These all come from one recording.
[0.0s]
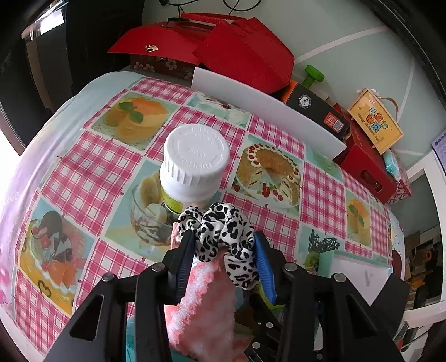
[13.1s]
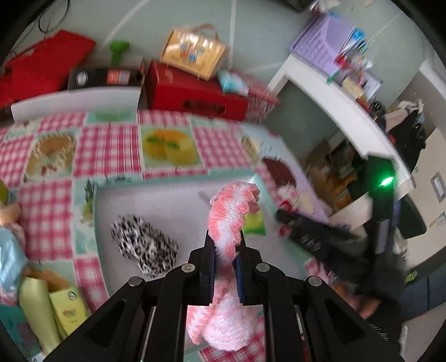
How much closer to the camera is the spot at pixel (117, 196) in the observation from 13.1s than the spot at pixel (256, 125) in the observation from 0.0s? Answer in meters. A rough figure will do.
0.08 meters
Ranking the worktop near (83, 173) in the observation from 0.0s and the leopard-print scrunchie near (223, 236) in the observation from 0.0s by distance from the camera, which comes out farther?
The worktop
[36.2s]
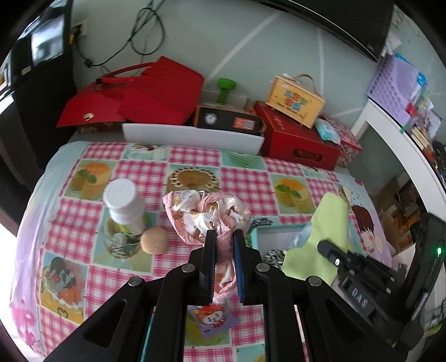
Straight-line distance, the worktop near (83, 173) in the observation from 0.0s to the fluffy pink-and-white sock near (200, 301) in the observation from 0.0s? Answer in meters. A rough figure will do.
0.21 meters
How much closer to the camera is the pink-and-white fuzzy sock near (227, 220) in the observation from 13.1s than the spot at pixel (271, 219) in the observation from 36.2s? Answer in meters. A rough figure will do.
0.24 meters
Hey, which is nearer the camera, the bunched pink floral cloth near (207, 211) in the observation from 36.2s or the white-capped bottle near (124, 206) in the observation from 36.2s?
The bunched pink floral cloth
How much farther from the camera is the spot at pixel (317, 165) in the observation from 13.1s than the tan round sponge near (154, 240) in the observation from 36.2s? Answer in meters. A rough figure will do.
1.23 meters
